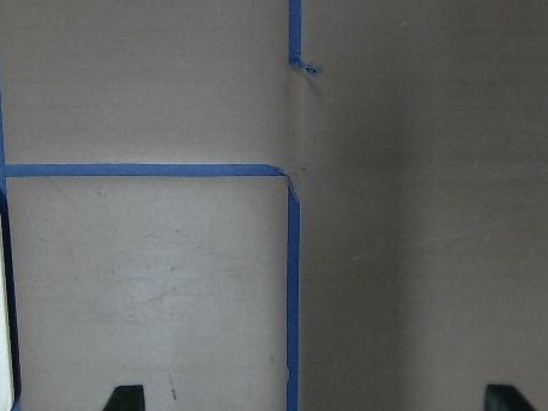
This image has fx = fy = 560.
Not the pixel distance, the real one: how far is point 497,393 from point 512,200?
A) 8.9 cm
B) 34.9 cm
C) 69.1 cm
D) 17.6 cm
Answer:
B
I'd like to know the distance between point 236,392 and point 313,67.
A) 28.1 cm
B) 10.1 cm
C) 46.8 cm
D) 16.8 cm
Answer:
A
If I'm looking through this camera, how far away is point 395,183?
A) 45.3 cm
B) 22.7 cm
Answer:
A
If I'm looking through this camera, how far away is point 497,393?
A) 8.0 cm
B) 14.0 cm
C) 4.6 cm
D) 2.7 cm
Answer:
B
I'm wondering how far point 511,219 is from point 395,183.
A) 5.3 cm
B) 19.4 cm
C) 10.1 cm
Answer:
C
Point 113,309 — depth?
A) 155.0 cm
B) 85.4 cm
C) 47.0 cm
D) 281.4 cm
Answer:
C
So how far away from us is point 512,200 in this picture?
A) 71.7 cm
B) 45.5 cm
Answer:
B
